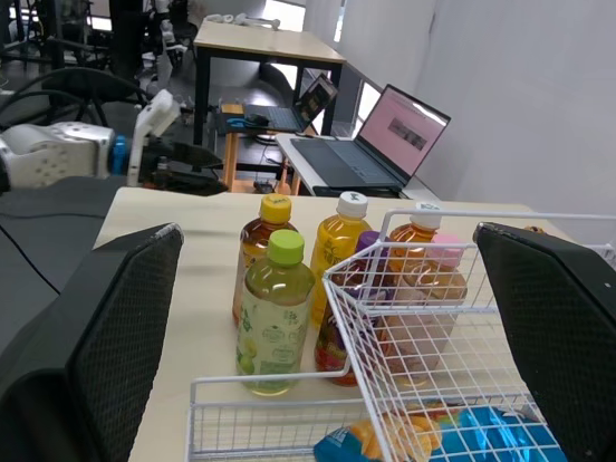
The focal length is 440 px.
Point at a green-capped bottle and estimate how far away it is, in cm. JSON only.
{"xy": [271, 310], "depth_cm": 37.0}
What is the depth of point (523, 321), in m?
0.084
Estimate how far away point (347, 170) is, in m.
1.222
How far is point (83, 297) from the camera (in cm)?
6.6
